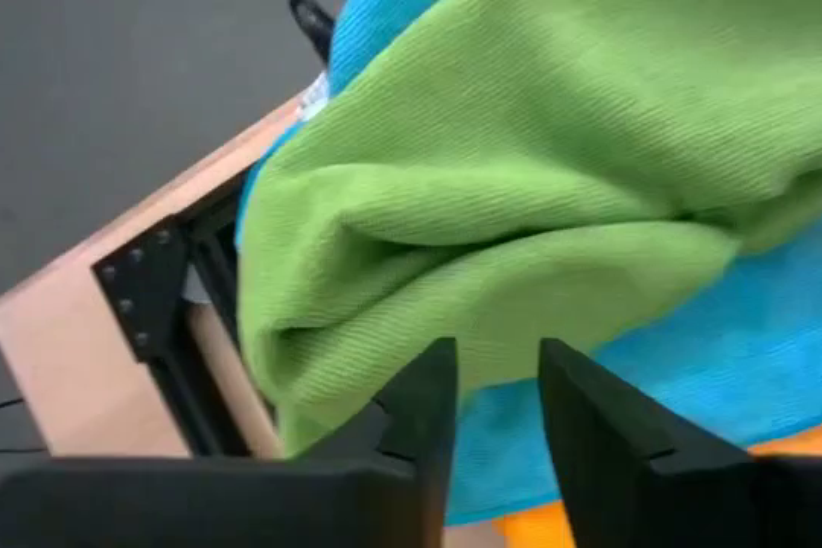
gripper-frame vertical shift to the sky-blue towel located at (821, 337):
down: 1.2 inches
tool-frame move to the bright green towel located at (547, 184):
right: 0.8 inches, up: 1.1 inches, forward: 2.8 inches
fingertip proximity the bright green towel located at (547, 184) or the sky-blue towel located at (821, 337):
bright green towel
